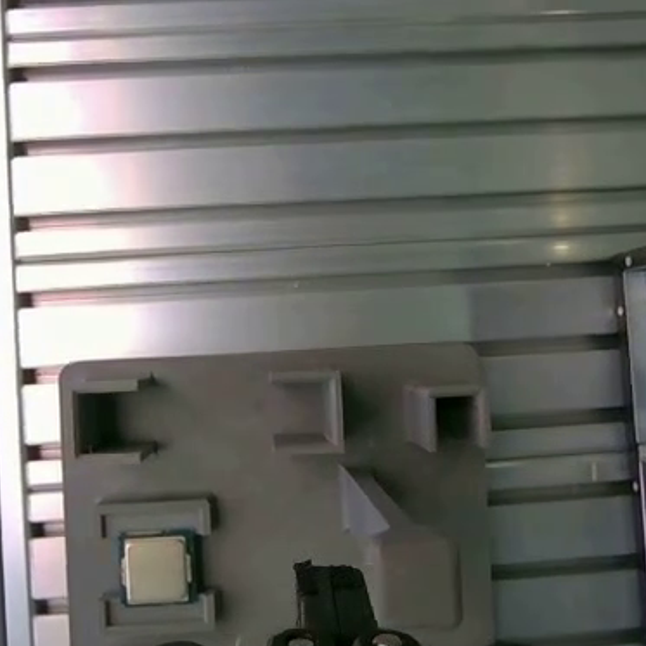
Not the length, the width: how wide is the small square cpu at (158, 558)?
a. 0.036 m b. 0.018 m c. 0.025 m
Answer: a.
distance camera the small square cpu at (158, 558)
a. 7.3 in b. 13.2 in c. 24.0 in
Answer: b.
